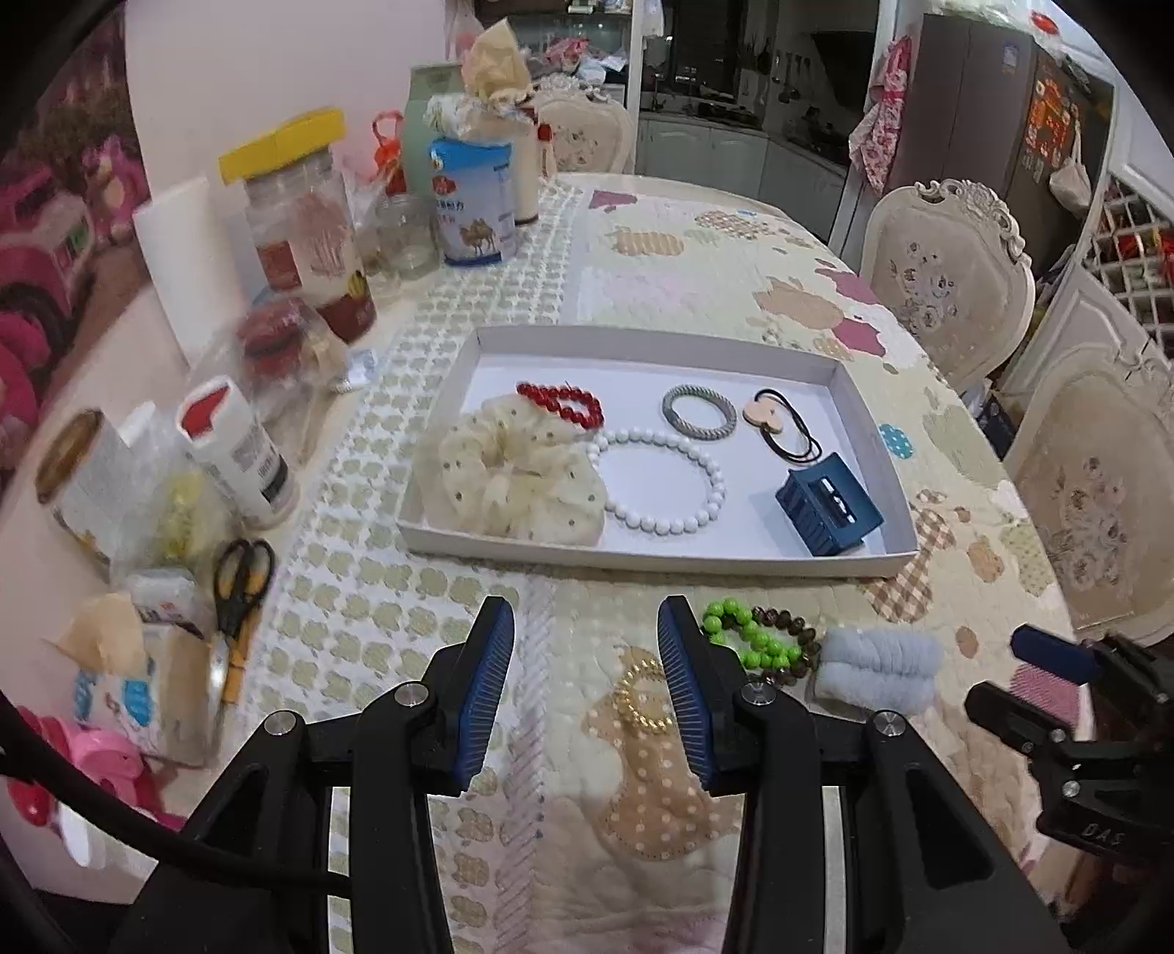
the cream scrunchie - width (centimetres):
11.9
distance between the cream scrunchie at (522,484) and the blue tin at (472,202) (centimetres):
38.8
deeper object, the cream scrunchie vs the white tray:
white tray
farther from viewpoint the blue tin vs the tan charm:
blue tin
